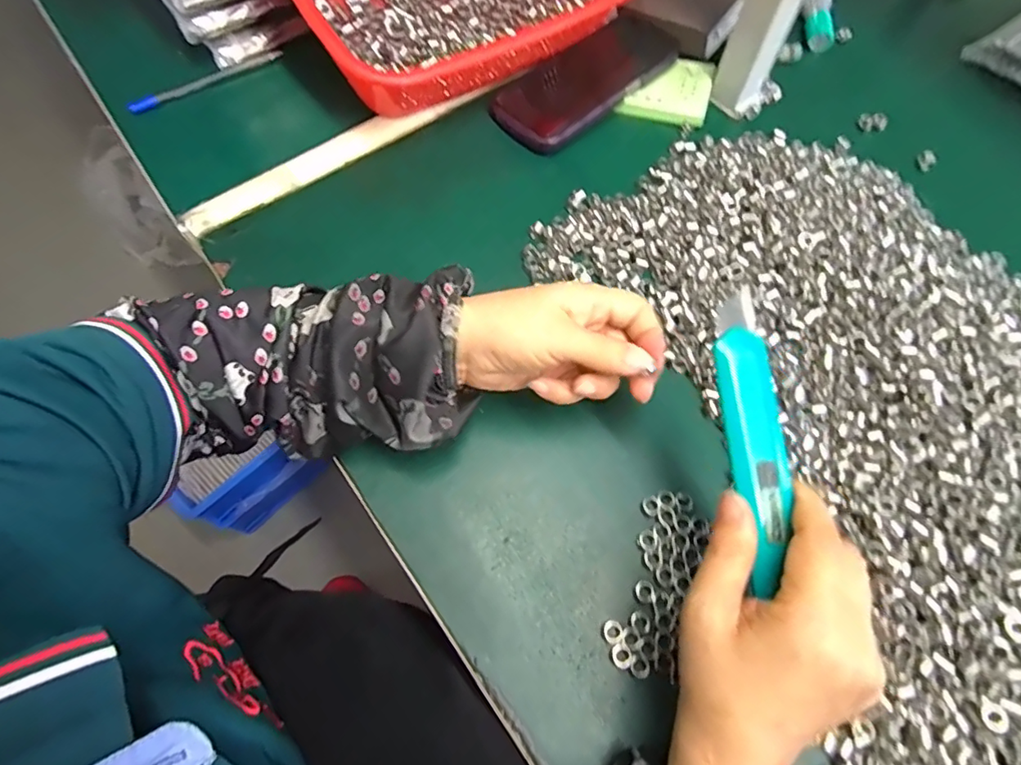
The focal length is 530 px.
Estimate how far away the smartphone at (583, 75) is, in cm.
45.9
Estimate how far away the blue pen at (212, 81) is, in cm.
48.3
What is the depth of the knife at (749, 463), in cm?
24.1
